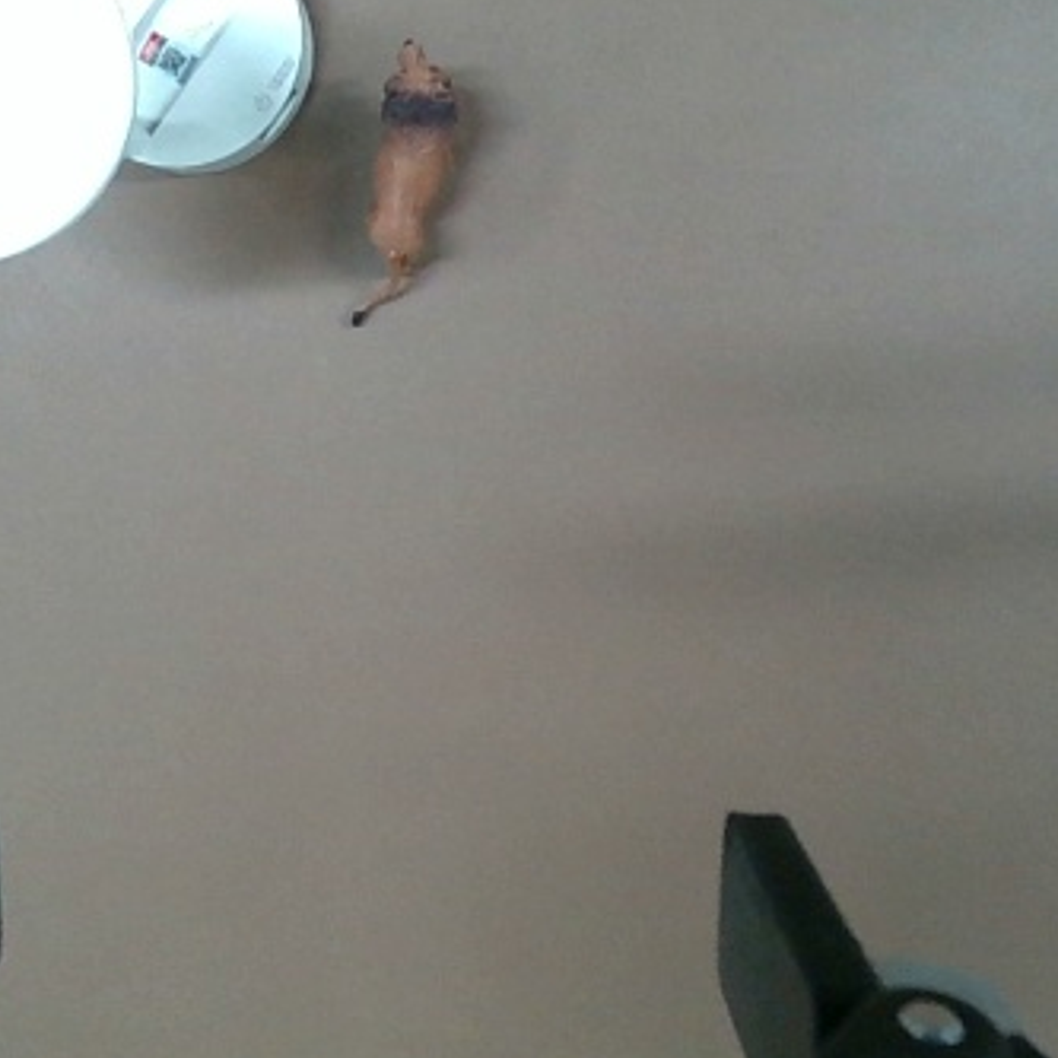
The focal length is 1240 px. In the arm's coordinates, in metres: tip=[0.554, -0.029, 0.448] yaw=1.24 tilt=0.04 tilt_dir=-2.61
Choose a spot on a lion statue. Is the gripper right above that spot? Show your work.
Lion statue: pixel (414, 185)
Where the gripper would land: (444, 486)
Error right in the image ≈ -0.010 m
Error up in the image ≈ 0.142 m
Image right, in the arm's axes = (cos(yaw), sin(yaw)) = (cos(1.24), sin(1.24)) = (0.325, 0.946)
Image up, in the arm's axes = (-sin(yaw), cos(yaw)) = (-0.946, 0.325)
Move = error right × image right + error up × image up = -0.010 × (0.325, 0.946) + 0.142 × (-0.946, 0.325) = (-0.138, 0.037) m
Target = tip + move = (0.554, -0.029) + (-0.138, 0.037) = (0.416, 0.008) m
Length of the move = √((-0.138)² + 0.037²) = 0.143 m
Lined up (within 0.02 m)? 0.143 ≥ 0.02, so no
